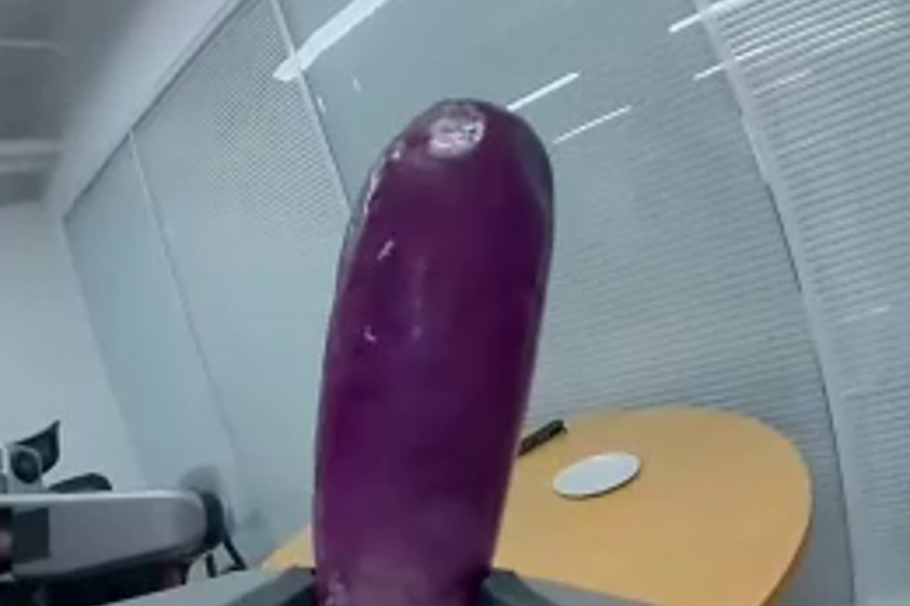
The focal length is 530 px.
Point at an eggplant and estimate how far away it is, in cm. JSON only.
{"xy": [446, 267], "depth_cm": 10.2}
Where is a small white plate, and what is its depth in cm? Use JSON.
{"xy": [600, 471], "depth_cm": 89.3}
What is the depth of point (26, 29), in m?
2.630
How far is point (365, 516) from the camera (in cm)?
10.1
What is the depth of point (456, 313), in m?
0.102
